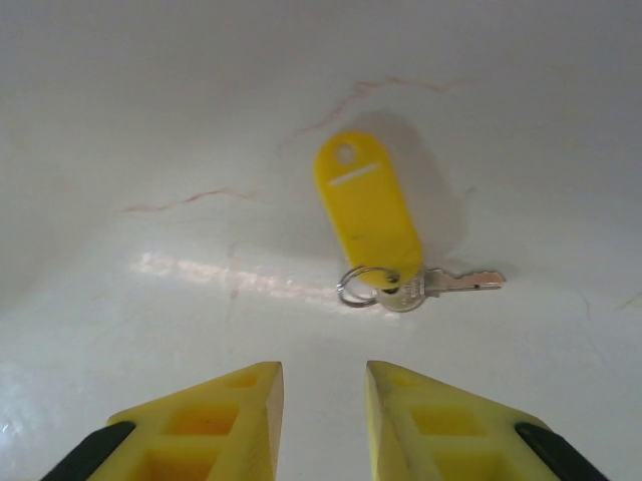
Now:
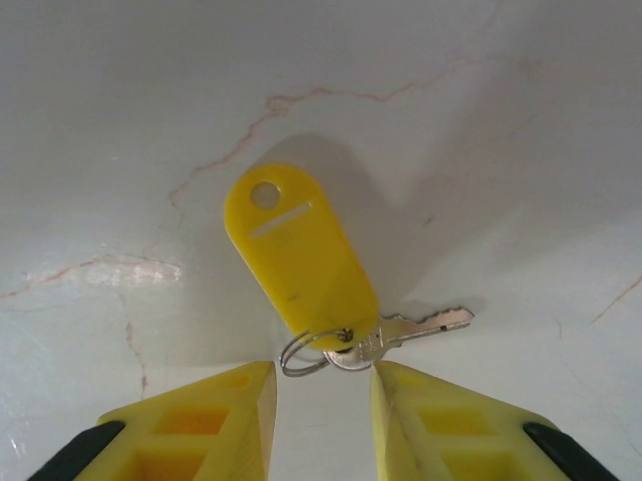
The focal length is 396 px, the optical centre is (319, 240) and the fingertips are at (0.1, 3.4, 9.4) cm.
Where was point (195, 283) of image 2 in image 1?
[286, 217]
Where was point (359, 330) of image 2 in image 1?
[405, 274]
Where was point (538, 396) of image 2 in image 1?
[563, 373]
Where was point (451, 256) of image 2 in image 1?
[489, 223]
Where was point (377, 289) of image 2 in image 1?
[424, 243]
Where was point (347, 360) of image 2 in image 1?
[392, 301]
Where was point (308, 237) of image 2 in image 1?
[372, 191]
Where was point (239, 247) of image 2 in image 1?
[321, 191]
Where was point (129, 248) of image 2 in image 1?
[244, 184]
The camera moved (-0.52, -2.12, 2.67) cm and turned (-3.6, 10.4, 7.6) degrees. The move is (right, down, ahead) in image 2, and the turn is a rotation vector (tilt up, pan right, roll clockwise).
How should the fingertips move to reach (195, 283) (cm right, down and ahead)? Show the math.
Match in image 1: (286, 217)
Lens distortion: small
With the camera's turn undone = (286, 217) rotated by (3.6, -10.4, -7.6) degrees = (207, 200)
Disparity in y = 200 - 283 = -83 px
Pixels from centre = 200 - 240 = -40 px
Depth = (focal length * move down - pixels from centre * move ahead) / disparity = (396 * (-2.12) - (-40) * 2.67) / (-83) = (-839.52 - (-106.8)) / (-83) = -732.72 / (-83) = 8.8 cm
Right of the camera = (x - centre x) * depth / focal length = (195 - 319) * 8.8 / 396 = -2.8 cm
Down from the camera = (y - centre y) * depth / focal length = (283 - 240) * 8.8 / 396 = 1.0 cm
From the fingertips = (right, down, depth) - fingertips = (-2.8, 1.0, 8.8) - (0.1, 3.4, 9.4) = (-2.9, -2.4, -0.6) cm
Would the fingertips close on that exact spot? no
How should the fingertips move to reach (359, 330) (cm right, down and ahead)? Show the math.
Match in image 1: (405, 274)
Lens distortion: small
With the camera's turn undone = (405, 274) rotated by (3.6, -10.4, -7.6) degrees = (334, 242)
Disparity in y = 242 - 330 = -88 px
Pixels from centre = 242 - 240 = 2 px
Depth = (focal length * move down - pixels from centre * move ahead) / disparity = (396 * (-2.12) - 2 * 2.67) / (-88) = (-839.52 - 5.34) / (-88) = -844.86 / (-88) = 9.6 cm
Right of the camera = (x - centre x) * depth / focal length = (359 - 319) * 9.6 / 396 = 1.0 cm
Down from the camera = (y - centre y) * depth / focal length = (330 - 240) * 9.6 / 396 = 2.2 cm
From the fingertips = (right, down, depth) - fingertips = (1.0, 2.2, 9.6) - (0.1, 3.4, 9.4) = (0.9, -1.2, 0.2) cm
Would the fingertips close on that exact spot? maybe
